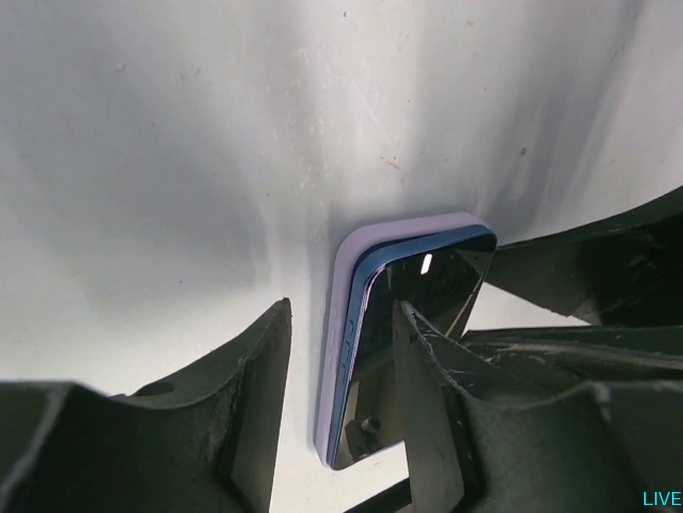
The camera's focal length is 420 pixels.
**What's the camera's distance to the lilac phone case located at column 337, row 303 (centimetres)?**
17.0 cm.

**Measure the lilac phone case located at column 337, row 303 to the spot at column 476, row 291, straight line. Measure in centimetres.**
6.6 cm.

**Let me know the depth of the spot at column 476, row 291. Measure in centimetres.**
19.0 cm.

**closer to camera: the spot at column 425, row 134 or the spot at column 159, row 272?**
The spot at column 159, row 272.

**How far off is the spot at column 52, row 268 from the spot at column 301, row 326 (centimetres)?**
9.1 cm.

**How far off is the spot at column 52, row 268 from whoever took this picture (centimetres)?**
11.8 cm.

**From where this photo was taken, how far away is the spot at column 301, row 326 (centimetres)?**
17.5 cm.

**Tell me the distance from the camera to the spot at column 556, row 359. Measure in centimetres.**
14.1 cm.

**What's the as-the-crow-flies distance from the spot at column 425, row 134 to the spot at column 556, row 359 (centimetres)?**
9.2 cm.

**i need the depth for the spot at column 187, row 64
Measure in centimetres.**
10.7 cm.

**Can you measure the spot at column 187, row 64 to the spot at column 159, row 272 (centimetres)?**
6.4 cm.

